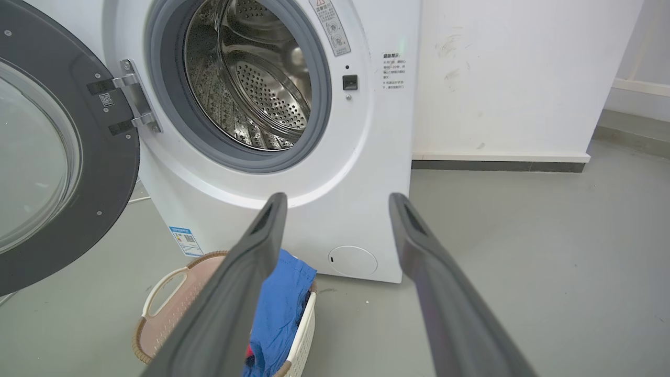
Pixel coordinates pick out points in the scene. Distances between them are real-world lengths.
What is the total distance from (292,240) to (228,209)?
162 millimetres

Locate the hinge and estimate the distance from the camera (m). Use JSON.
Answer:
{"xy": [136, 97], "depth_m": 0.487}

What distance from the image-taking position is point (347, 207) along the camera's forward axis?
1.675ft

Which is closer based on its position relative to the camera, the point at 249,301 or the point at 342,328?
the point at 249,301

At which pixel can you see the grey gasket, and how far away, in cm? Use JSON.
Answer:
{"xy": [175, 118], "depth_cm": 51.2}

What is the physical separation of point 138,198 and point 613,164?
6.426ft

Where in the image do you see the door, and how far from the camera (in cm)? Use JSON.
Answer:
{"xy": [58, 157], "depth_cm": 40.2}

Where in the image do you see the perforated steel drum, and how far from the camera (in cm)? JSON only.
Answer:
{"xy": [252, 78], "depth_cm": 80.2}

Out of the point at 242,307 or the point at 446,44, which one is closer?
the point at 242,307

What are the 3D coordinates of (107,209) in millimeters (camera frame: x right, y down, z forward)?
(-428, 45, 481)

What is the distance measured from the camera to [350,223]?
0.533 meters

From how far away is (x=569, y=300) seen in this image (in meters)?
0.555

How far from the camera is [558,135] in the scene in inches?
35.00

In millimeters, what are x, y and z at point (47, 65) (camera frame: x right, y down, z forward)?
(-431, -182, 367)

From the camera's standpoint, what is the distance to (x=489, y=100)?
2.901 ft

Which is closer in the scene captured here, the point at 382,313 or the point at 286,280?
the point at 286,280

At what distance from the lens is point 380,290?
0.636 meters

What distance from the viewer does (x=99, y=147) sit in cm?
44.5

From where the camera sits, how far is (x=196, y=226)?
65.8 centimetres

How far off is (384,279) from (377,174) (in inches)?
11.59

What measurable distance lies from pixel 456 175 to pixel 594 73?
1.711 feet
